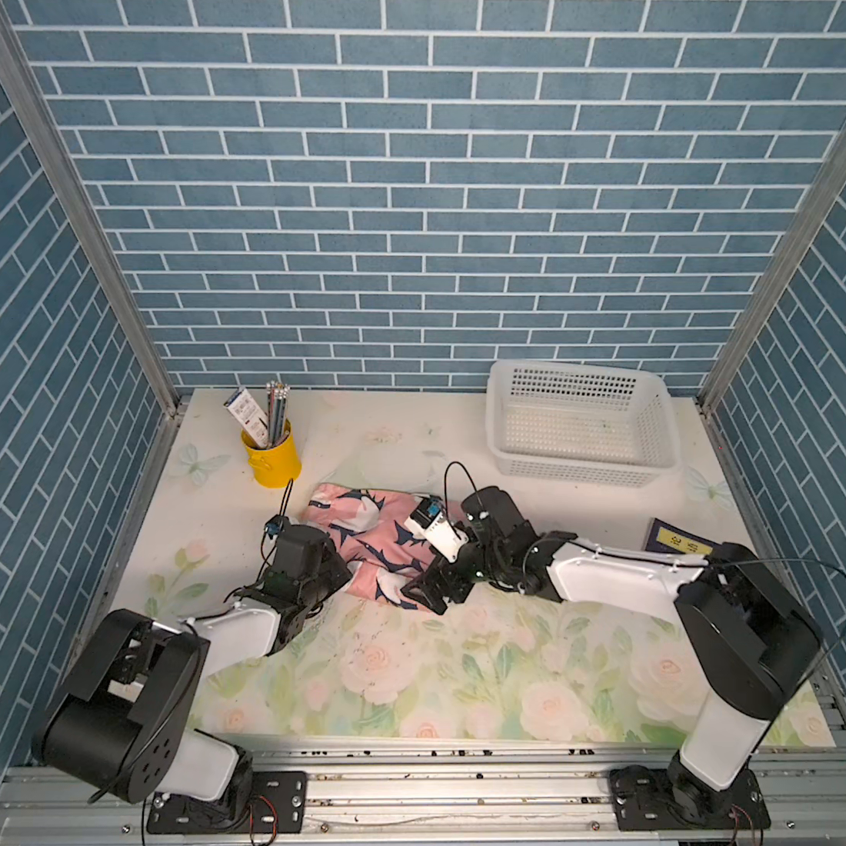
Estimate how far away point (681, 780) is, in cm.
67.1
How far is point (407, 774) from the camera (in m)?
0.783
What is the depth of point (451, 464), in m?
0.762
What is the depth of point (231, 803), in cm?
66.2
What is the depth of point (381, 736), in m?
0.810
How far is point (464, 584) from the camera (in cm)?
81.8
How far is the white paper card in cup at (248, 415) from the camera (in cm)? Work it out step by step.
Actual size ≈ 10.8 cm
Edges: (230, 392), (267, 438)
Apparent size = √((267 - 230)² + (438 - 392)²) = 59 px
Focal length ≈ 570 px
Depth = focal length × actual size / apparent size = 570 × 10.8 / 59 = 104.3 cm
